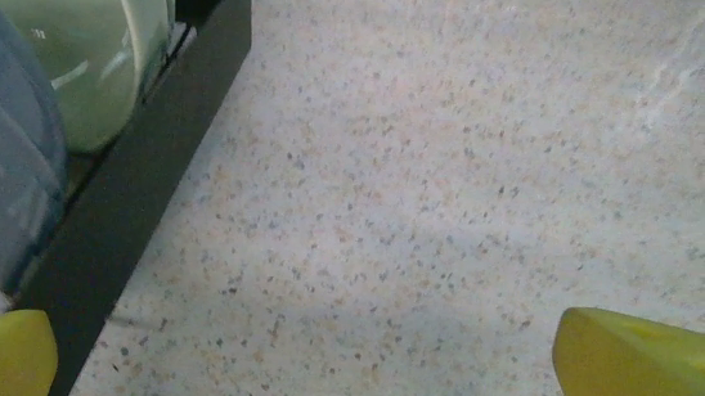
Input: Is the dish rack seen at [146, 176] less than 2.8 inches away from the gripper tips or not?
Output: No
